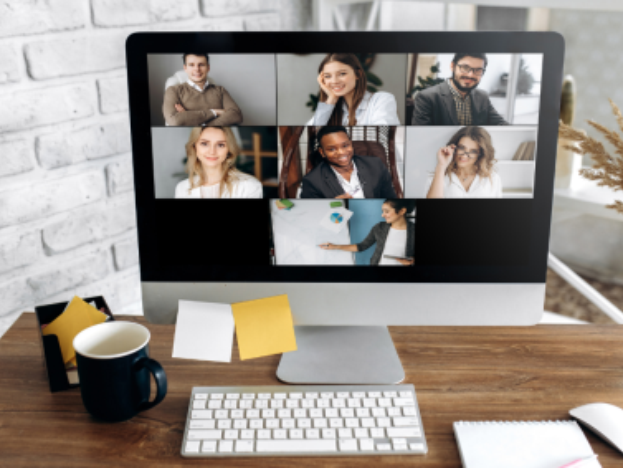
how long the white keyboard at (303, 420) is (metres)?
0.273 meters
Across, is the computer monitor at (346, 181) bigger than 0.3 meters? (yes/no)
yes
Between the dark blue mug at (118, 371) and the monitor stand at (341, 356), what's closest to the camera?
the dark blue mug
teleop here, will the dark blue mug at (118, 371) fit between the pads at 0.055 meters open? (yes/no)
no
